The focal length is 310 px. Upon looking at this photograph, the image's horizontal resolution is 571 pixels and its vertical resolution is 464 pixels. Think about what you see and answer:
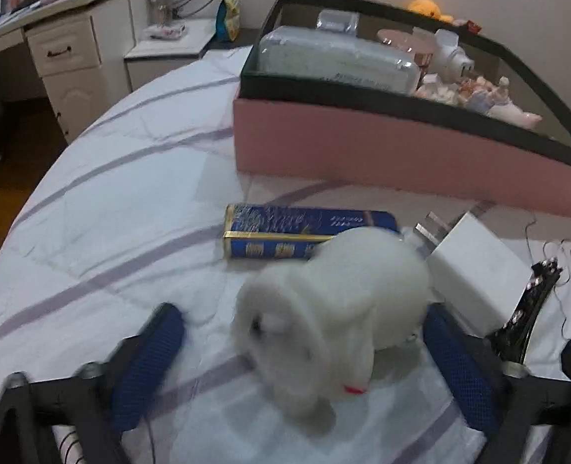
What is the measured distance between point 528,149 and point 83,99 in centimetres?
115.6

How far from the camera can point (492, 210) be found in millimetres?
160

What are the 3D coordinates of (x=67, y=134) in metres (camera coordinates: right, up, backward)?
(-0.860, 0.367, -0.941)

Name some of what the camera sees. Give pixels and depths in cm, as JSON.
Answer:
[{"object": "blue pack", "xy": [306, 233], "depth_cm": 12.5}, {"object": "white charger", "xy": [477, 275], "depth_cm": 11.2}, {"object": "white toy", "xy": [336, 314], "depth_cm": 7.0}]

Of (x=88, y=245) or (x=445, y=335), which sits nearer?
(x=445, y=335)

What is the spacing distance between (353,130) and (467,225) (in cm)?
7.0

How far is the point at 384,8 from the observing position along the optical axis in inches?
9.87

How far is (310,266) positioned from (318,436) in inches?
2.45

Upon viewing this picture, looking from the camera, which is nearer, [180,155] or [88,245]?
[88,245]

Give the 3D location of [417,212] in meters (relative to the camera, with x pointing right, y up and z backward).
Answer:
(0.070, 0.010, -0.154)

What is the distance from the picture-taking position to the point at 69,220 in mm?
130

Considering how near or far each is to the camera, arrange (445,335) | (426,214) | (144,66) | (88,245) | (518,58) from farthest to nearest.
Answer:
(144,66) > (518,58) > (426,214) > (88,245) > (445,335)

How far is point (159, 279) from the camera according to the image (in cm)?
11.9

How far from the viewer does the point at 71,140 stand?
3.172ft

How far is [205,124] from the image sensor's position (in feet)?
0.59

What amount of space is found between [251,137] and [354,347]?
0.349ft

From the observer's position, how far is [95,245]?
4.89 inches

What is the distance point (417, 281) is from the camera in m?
0.09
